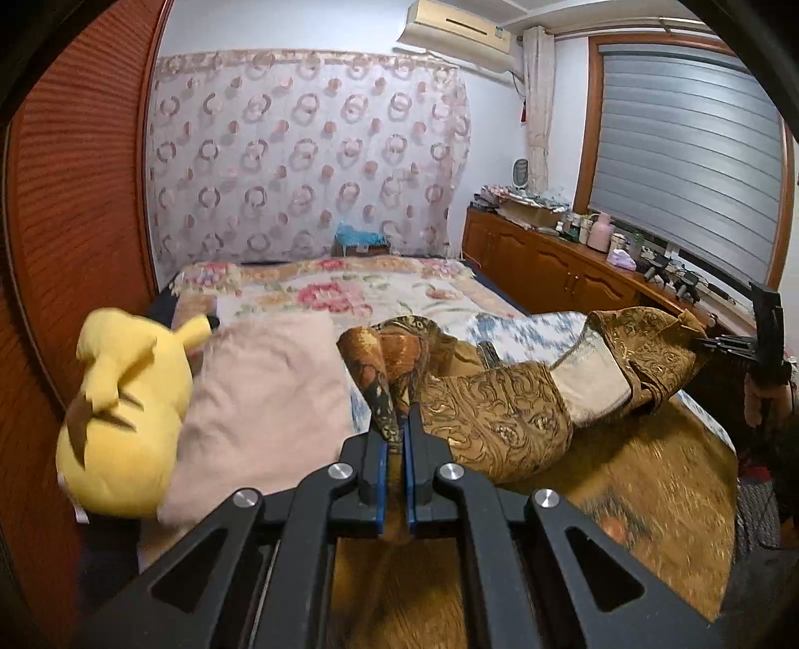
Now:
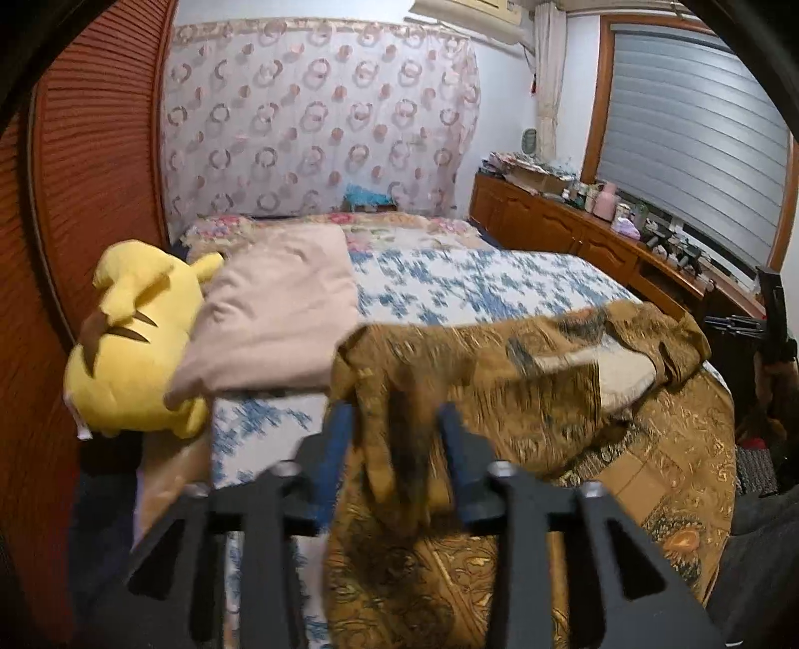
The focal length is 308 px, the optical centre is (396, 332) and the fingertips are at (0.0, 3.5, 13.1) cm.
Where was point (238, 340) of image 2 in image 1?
[226, 477]
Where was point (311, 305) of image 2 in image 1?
[302, 433]
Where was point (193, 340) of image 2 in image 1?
[180, 460]
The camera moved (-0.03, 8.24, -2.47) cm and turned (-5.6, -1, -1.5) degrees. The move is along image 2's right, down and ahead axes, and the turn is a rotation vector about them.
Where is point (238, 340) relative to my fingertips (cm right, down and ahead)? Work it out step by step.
Match in image 1: (226, 477)
Lens distortion: too large to triangulate
Depth by eye: about 22.5 cm
Right of the camera: about -12.8 cm
Down from the camera: about 0.7 cm
Offset = (right, down, depth) - fingertips = (-12.8, 0.7, 22.5) - (0.0, 3.5, 13.1) = (-12.8, -2.8, 9.4) cm
Would the fingertips close on that exact spot? no
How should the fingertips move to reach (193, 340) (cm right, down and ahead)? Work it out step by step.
Match in image 1: (180, 460)
Lens distortion: too large to triangulate
Depth by eye: about 23.7 cm
Right of the camera: about -18.6 cm
Down from the camera: about 0.7 cm
Offset = (right, down, depth) - fingertips = (-18.6, 0.7, 23.7) - (0.0, 3.5, 13.1) = (-18.6, -2.8, 10.6) cm
Would the fingertips close on that exact spot? no
